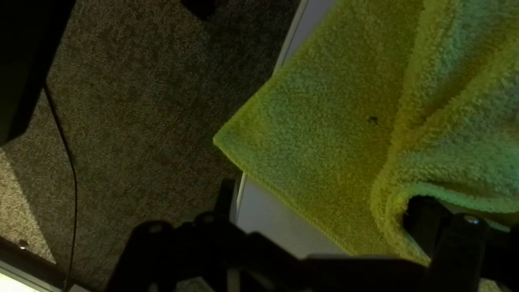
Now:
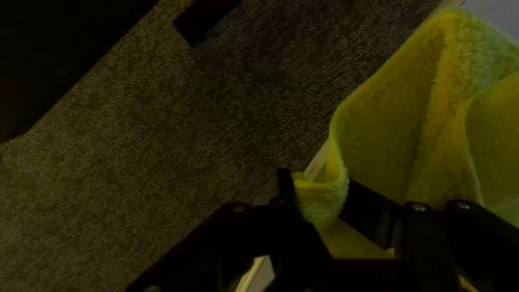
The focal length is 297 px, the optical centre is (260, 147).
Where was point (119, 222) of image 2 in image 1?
[180, 197]
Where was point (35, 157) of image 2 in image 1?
[100, 153]
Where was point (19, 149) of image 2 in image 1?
[87, 148]
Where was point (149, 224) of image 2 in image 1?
[206, 195]
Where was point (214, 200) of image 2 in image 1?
hidden
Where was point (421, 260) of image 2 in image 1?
on the gripper
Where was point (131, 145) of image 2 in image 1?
[174, 127]
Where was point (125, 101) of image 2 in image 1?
[159, 88]
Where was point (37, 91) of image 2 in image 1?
[15, 96]
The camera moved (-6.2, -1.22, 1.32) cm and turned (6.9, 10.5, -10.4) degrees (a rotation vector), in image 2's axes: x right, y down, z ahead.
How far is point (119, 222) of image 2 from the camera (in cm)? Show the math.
In image 1: (180, 197)
Lens distortion: small
With the camera's turn undone = (180, 197) rotated by (-6.9, -10.5, 10.4) degrees = (103, 218)
Parallax in x = 103 - 119 = -16 px
Pixels from centre = 103 - 260 = -157 px
Depth = (focal length * move right - pixels from centre * move ahead) / parallax = (297 * (-6.2) - (-157) * 1.32) / (-16) = (-1841.4 - (-207.24)) / (-16) = -1634.16 / (-16) = 102.1 cm
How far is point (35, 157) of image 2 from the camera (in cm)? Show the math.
In image 1: (100, 153)
Lens distortion: small
With the camera's turn undone = (100, 153) rotated by (-6.9, -10.5, 10.4) degrees = (19, 154)
Parallax in x = 19 - 35 = -16 px
Pixels from centre = 19 - 260 = -241 px
Depth = (focal length * move right - pixels from centre * move ahead) / parallax = (297 * (-6.2) - (-241) * 1.32) / (-16) = (-1841.4 - (-318.12)) / (-16) = -1523.28 / (-16) = 95.2 cm
